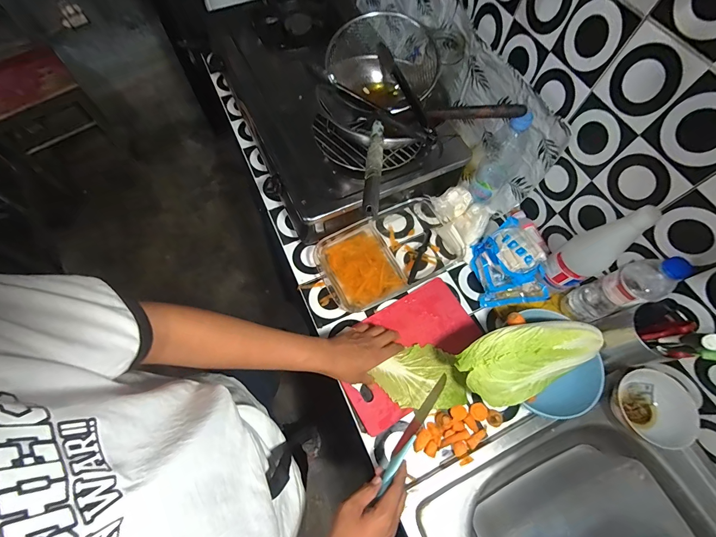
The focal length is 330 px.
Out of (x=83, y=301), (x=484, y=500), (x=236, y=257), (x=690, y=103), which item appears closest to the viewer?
(x=83, y=301)

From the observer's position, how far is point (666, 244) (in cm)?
48.5

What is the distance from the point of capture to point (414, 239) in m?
0.72

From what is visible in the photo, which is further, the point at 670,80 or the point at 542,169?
the point at 542,169

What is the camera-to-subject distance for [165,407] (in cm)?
30.5

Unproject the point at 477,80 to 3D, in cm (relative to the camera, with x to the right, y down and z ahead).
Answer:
(25.9, -40.6, 70.9)

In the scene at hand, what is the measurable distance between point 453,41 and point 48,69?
1712 mm

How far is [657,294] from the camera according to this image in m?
0.49

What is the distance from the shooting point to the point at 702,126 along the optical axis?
40.2cm

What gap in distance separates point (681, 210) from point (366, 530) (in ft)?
1.96

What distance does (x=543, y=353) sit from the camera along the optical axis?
0.53 metres

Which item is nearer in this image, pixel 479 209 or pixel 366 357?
pixel 366 357

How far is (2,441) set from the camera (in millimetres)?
167

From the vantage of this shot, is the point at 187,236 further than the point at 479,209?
Yes

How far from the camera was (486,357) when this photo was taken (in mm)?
528

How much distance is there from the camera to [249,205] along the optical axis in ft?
5.72

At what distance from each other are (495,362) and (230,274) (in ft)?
4.36

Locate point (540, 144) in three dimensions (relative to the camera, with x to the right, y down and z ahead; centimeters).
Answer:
(34.5, -23.5, 62.0)

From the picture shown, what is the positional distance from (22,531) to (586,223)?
0.76 m

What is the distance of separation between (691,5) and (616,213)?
0.27 meters

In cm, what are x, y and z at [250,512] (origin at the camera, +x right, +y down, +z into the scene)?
(-10.6, 24.0, 32.1)

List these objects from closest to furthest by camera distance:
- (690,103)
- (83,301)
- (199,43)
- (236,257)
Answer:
1. (83,301)
2. (690,103)
3. (199,43)
4. (236,257)

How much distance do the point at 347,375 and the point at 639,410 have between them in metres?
0.51
